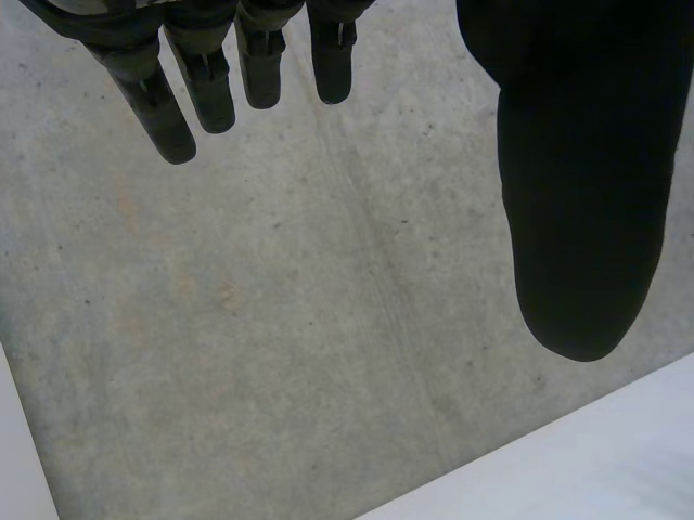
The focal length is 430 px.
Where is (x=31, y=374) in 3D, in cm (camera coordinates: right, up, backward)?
(-46.3, -16.2, -61.7)

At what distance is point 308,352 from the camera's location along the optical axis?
692 millimetres

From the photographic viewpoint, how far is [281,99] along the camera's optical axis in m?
0.724

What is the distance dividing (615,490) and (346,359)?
1.337 ft

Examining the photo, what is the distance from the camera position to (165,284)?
26.09 inches

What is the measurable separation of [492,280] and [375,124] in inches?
13.65

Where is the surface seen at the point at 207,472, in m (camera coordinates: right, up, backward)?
(-0.215, -0.321, -0.648)

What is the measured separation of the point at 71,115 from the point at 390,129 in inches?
20.45

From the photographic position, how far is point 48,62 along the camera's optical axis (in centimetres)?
66.7

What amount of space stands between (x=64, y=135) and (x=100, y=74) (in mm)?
116

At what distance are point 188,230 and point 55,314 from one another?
9.00 inches

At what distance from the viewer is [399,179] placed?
0.747 metres

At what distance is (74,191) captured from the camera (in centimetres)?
65.3

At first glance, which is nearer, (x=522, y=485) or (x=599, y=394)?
(x=522, y=485)

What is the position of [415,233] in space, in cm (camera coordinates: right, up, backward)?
(11.8, 5.3, -74.3)

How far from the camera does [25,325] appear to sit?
24.50 inches

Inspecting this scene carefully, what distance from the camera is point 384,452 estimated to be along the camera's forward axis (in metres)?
0.698

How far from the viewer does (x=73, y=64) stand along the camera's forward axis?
67.3 centimetres

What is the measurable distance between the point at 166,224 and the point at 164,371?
228 mm
